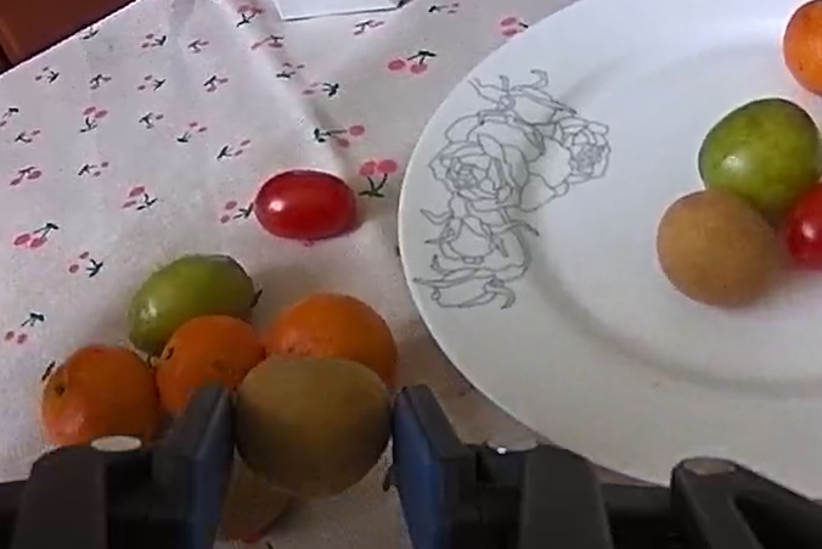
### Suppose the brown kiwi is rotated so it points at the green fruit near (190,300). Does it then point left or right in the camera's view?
left

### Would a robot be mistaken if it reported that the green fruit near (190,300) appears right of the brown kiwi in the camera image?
yes

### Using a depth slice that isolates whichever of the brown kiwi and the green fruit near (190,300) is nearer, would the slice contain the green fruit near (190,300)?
no

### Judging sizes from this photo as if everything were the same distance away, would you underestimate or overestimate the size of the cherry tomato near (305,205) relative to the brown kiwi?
underestimate

